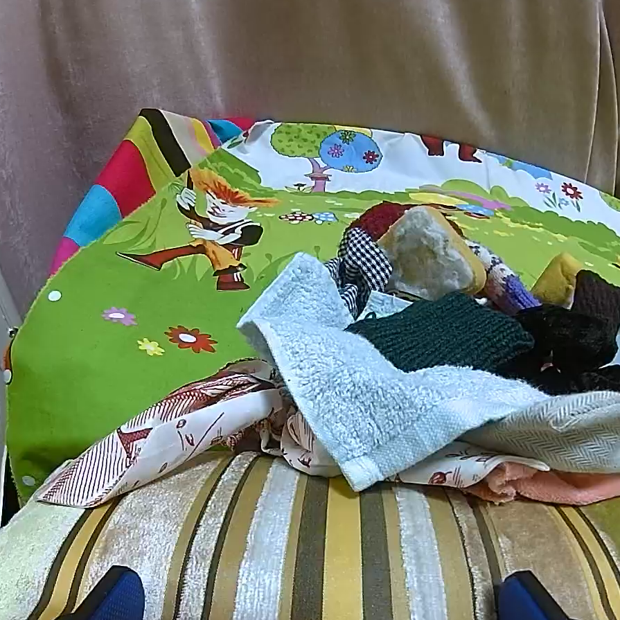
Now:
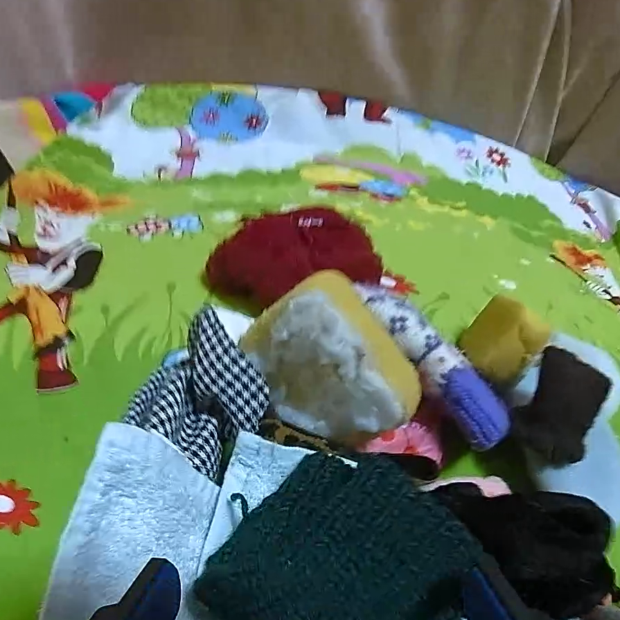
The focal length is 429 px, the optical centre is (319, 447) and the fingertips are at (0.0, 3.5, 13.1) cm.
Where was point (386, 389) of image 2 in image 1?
[462, 260]
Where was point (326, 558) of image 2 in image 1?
[423, 323]
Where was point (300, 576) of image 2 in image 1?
[409, 327]
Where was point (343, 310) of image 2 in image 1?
[436, 219]
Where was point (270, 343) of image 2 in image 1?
[393, 241]
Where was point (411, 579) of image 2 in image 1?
[476, 334]
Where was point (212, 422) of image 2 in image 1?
[354, 287]
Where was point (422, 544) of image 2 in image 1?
[484, 322]
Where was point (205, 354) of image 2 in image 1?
[352, 247]
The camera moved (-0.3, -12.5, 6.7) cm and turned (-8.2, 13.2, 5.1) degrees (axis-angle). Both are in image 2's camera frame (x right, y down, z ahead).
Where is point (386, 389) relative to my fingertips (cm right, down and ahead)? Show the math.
Match in image 1: (462, 260)
Lens distortion: too large to triangulate
Estimated depth ~ 15.0 cm
Right of the camera = (x - centre x) * depth / focal length = (386 - 319) * 15.0 / 429 = 2.3 cm
Down from the camera = (y - centre y) * depth / focal length = (389 - 447) * 15.0 / 429 = -2.0 cm
From the fingertips = (right, down, depth) - fingertips = (2.3, -2.0, 15.0) - (0.0, 3.5, 13.1) = (2.3, -5.5, 1.9) cm
If I closed now, would that point be between the fingertips? no
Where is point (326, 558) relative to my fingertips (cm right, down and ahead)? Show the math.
Match in image 1: (423, 323)
Lens distortion: small
Without the rotation = (423, 323) rotated by (8.2, -13.2, -5.1) degrees = (311, 253)
Disparity in y = 253 - 558 = -305 px
Pixels from centre = 253 - 447 = -194 px
Depth = (focal length * move down - pixels from centre * move ahead) / disparity = (429 * (-12.5) - (-194) * 6.7) / (-305) = (-5362.5 - (-1299.8)) / (-305) = -4062.7 / (-305) = 13.3 cm
Right of the camera = (x - centre x) * depth / focal length = (326 - 319) * 13.3 / 429 = 0.2 cm
Down from the camera = (y - centre y) * depth / focal length = (558 - 447) * 13.3 / 429 = 3.4 cm
From the fingertips = (right, down, depth) - fingertips = (0.2, 3.4, 13.3) - (0.0, 3.5, 13.1) = (0.2, -0.1, 0.2) cm
If I closed now, would that point be between the fingertips? yes
